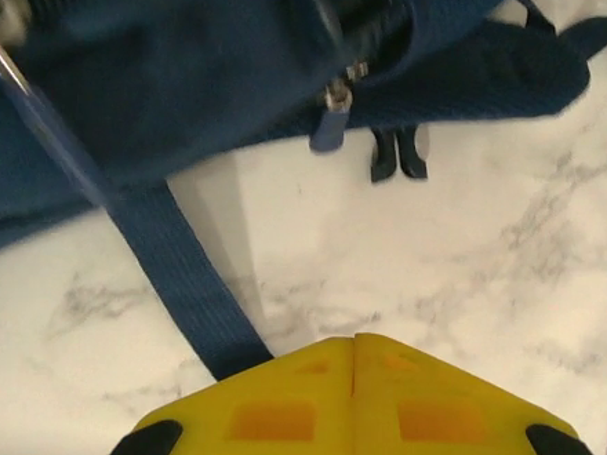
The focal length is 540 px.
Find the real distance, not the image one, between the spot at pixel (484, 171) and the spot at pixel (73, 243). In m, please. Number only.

0.190

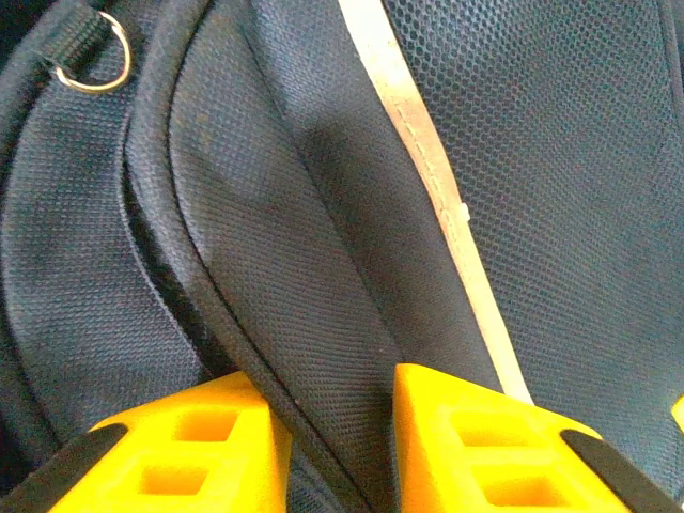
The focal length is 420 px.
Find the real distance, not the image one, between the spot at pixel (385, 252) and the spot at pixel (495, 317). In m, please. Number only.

0.038

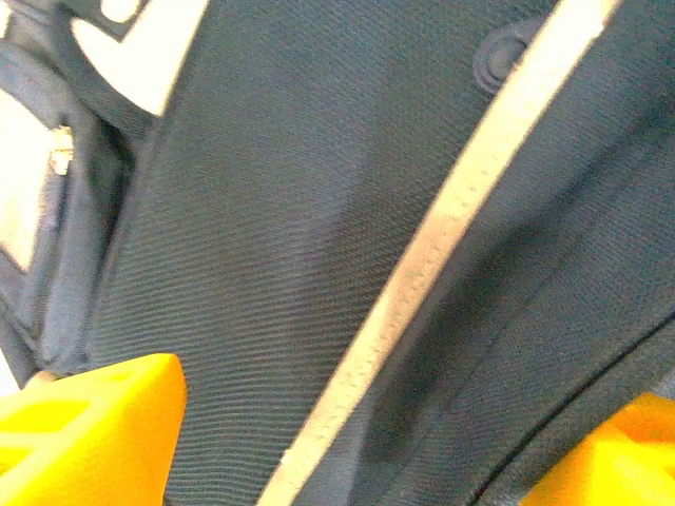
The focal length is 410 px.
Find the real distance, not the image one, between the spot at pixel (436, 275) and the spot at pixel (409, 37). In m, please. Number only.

0.059

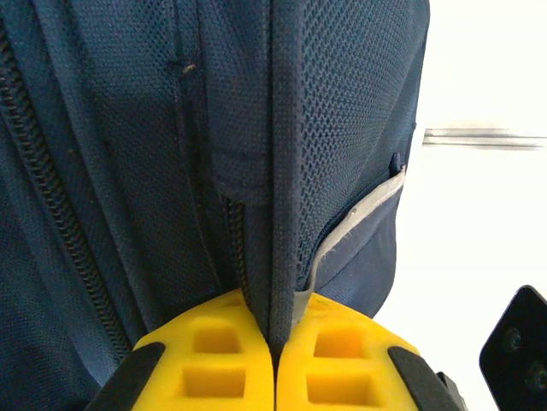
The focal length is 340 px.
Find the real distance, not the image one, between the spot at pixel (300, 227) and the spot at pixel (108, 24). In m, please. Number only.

0.052

